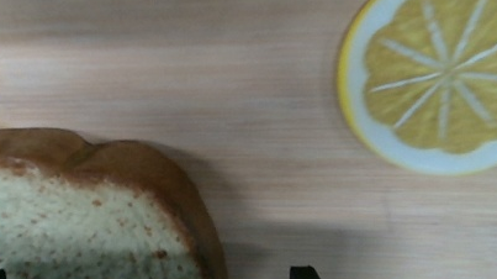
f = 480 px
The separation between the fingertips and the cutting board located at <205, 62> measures 0.078 m.
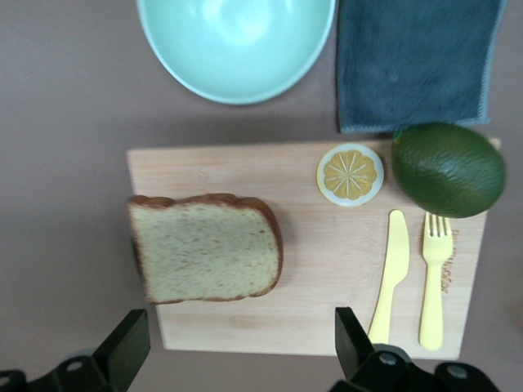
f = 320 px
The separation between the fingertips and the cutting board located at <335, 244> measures 0.166 m.
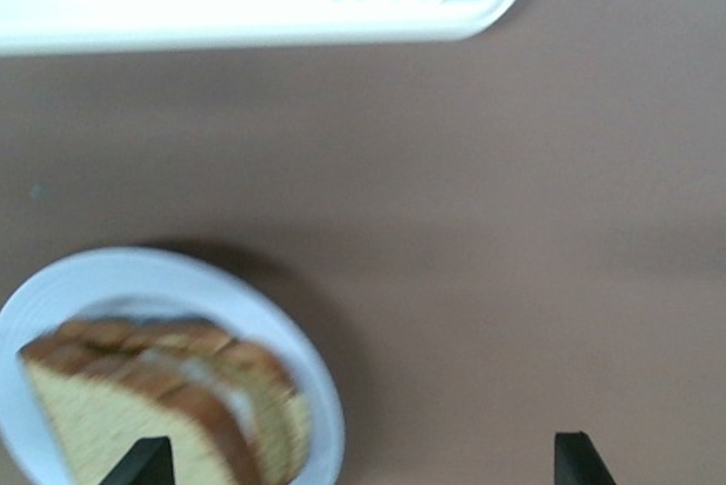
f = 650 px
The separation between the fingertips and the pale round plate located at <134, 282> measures 0.236 m.
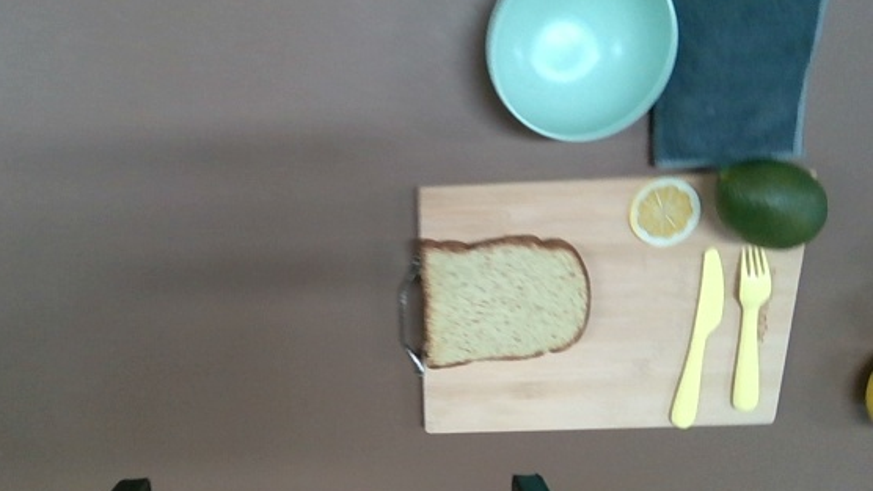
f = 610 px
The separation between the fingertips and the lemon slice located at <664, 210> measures 0.440 m.
